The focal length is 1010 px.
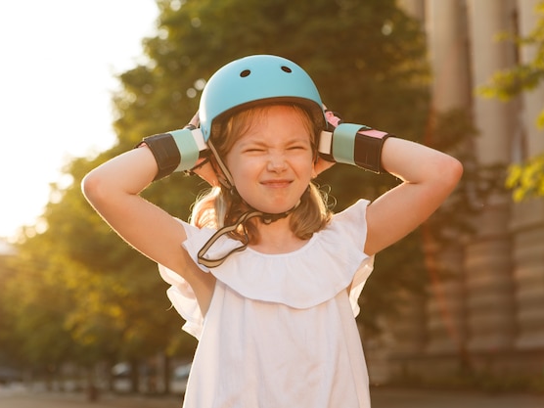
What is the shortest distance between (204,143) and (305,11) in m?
16.5

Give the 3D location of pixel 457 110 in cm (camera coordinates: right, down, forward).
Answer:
(415, -210, 2253)

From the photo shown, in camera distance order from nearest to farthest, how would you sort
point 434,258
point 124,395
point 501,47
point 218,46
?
point 218,46 < point 434,258 < point 501,47 < point 124,395

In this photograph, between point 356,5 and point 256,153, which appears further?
point 356,5

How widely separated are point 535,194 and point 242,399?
1034 centimetres

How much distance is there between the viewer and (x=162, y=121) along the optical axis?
63.8 feet

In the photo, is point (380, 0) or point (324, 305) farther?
point (380, 0)

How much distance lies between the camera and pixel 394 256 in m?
19.2

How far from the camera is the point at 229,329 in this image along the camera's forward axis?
2973 mm

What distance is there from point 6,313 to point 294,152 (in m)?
71.4

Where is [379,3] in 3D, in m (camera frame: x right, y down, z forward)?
(2.12, -3.98, 19.95)

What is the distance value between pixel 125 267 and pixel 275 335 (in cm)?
1893

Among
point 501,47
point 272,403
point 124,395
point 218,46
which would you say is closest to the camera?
point 272,403

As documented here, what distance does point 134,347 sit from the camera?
2789 cm

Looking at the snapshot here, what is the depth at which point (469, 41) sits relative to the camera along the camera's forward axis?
31594 millimetres

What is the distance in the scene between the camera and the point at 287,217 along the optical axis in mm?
3205

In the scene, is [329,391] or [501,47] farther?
[501,47]

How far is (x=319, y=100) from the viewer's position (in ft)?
10.1

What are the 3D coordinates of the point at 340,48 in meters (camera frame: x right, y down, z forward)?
(1.31, -2.99, 19.34)

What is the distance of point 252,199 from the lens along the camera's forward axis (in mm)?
3098

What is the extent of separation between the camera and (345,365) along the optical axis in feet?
9.64

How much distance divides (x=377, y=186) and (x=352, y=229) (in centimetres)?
1582

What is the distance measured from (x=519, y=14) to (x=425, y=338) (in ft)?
34.4
